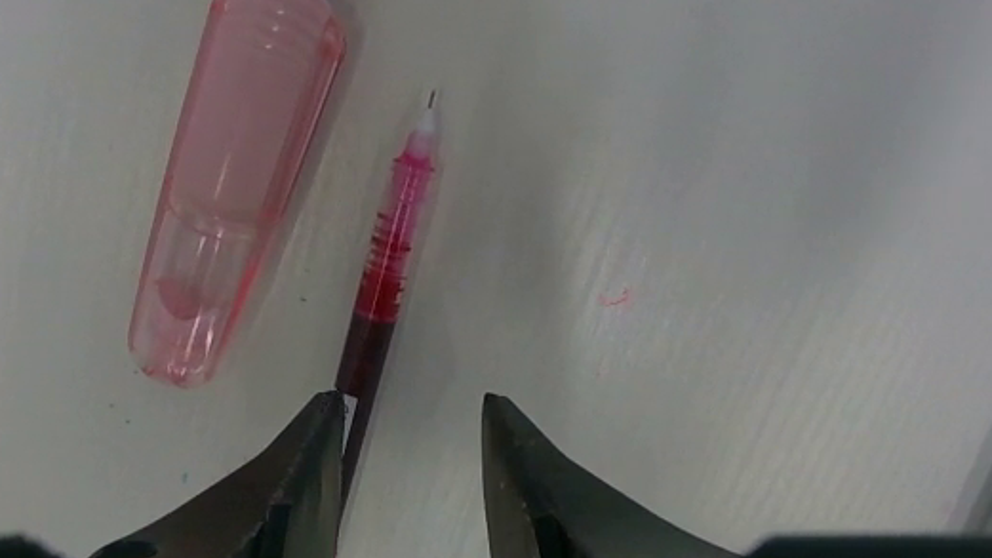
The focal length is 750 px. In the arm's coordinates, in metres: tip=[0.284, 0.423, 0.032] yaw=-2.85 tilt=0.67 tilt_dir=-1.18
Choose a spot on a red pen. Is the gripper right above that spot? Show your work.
Red pen: at (377, 307)
Where the gripper would land: (419, 385)
Gap right in the picture ≈ -0.008 m
Gap up in the picture ≈ 0.019 m
Picture right, in the arm's axes = (cos(yaw), sin(yaw)) = (cos(-2.85), sin(-2.85)) = (-0.958, -0.287)
Picture up, in the arm's axes = (-sin(yaw), cos(yaw)) = (0.287, -0.958)
Move = gap right * picture right + gap up * picture up = -0.008 * (-0.958, -0.287) + 0.019 * (0.287, -0.958) = (0.013, -0.016) m
Goal = tip + move = (0.284, 0.423) + (0.013, -0.016) = (0.297, 0.407) m
Length of the move = sqrt(0.013^2 + (-0.016)^2) = 0.021 m
Lined up (within 0.02 m)? 0.021 >= 0.02, so no
